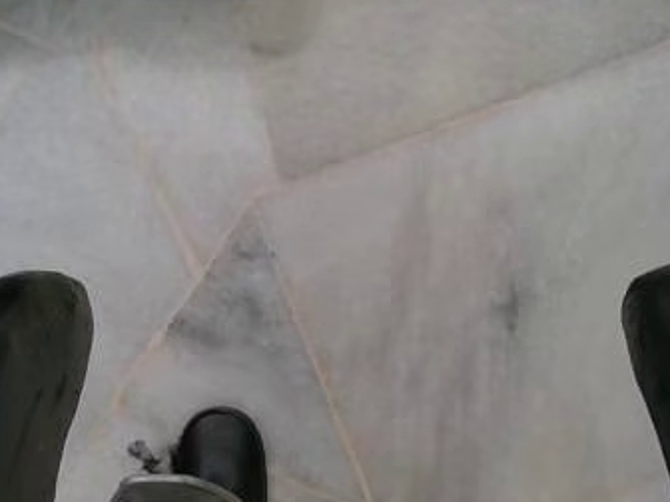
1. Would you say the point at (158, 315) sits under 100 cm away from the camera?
yes
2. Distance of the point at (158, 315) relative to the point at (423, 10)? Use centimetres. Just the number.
31.2
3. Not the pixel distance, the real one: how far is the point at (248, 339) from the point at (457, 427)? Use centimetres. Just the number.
17.7
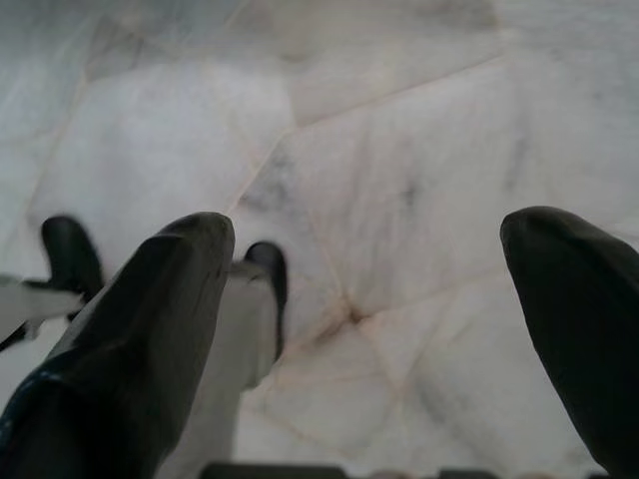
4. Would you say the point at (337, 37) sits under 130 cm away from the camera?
yes
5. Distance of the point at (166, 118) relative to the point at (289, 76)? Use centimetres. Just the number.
19.7
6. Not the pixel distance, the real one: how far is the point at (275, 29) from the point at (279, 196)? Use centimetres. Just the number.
24.7
